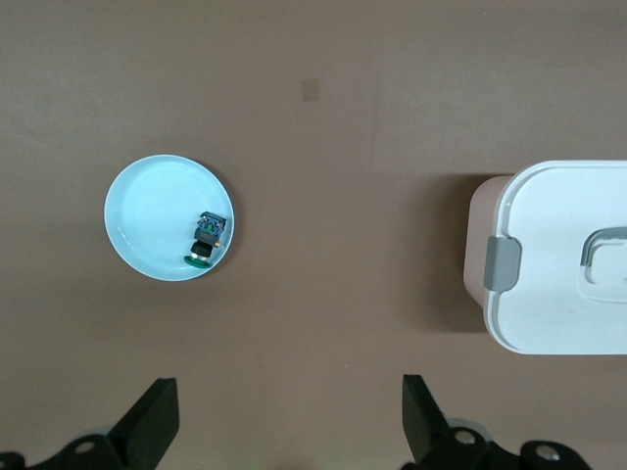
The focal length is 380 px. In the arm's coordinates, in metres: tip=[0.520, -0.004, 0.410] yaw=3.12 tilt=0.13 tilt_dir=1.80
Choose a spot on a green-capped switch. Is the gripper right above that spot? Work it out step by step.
Green-capped switch: at (206, 239)
Going straight down, the gripper lands at: (300, 221)
Error right in the picture ≈ -0.135 m
Error up in the picture ≈ -0.017 m
Picture right, in the arm's axes = (cos(yaw), sin(yaw)) = (cos(3.12), sin(3.12)) = (-1.000, 0.022)
Picture up, in the arm's axes = (-sin(yaw), cos(yaw)) = (-0.022, -1.000)
Move = error right × picture right + error up × picture up = -0.135 × (-1.000, 0.022) + (-0.017) × (-0.022, -1.000) = (0.135, 0.014) m
Goal = tip + move = (0.520, -0.004) + (0.135, 0.014) = (0.655, 0.010) m
Length of the move = √(0.135² + 0.014²) = 0.136 m
Lined up (within 0.02 m)? 0.136 ≥ 0.02, so no
